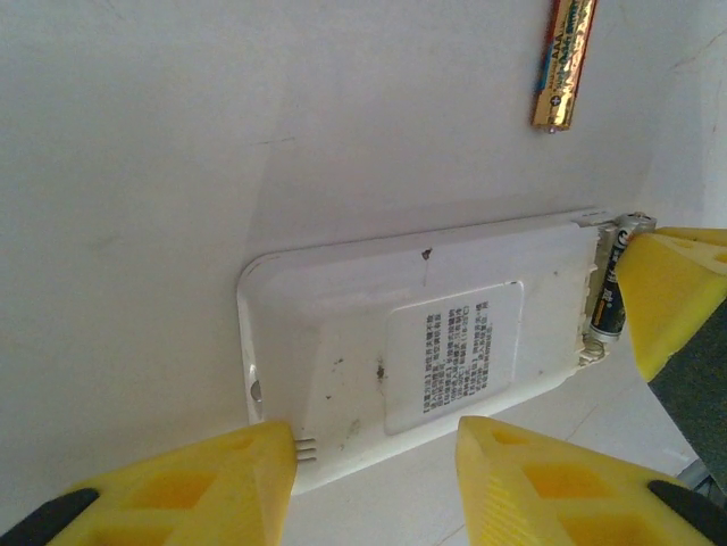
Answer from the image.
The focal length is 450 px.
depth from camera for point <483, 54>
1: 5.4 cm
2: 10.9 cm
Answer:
2
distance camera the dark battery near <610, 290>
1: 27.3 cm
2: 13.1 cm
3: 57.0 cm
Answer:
2
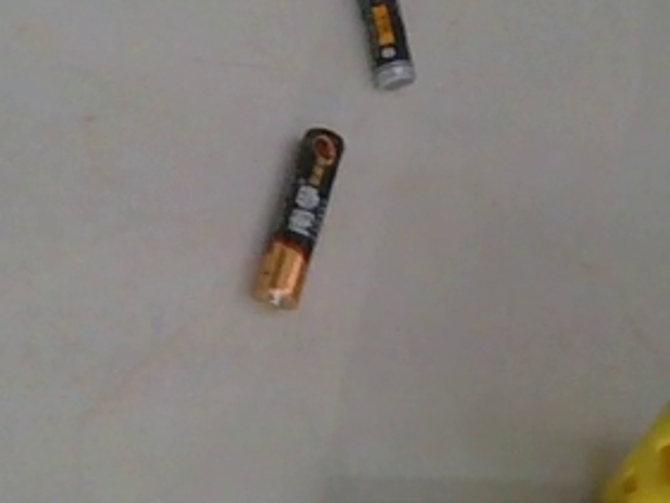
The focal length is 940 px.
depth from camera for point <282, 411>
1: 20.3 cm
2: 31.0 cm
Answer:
1
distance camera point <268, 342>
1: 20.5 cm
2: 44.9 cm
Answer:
1
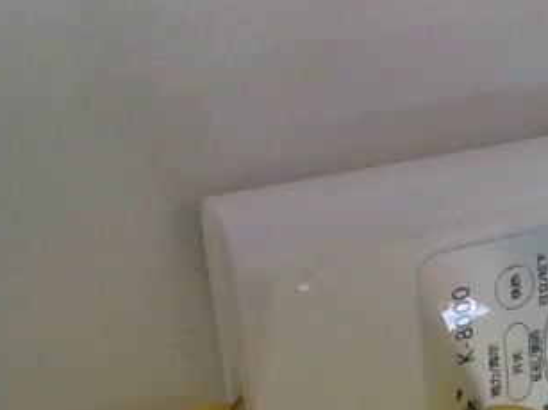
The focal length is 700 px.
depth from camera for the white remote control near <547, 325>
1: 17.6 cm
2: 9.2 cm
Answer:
2
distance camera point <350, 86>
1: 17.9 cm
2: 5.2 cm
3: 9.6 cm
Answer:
3
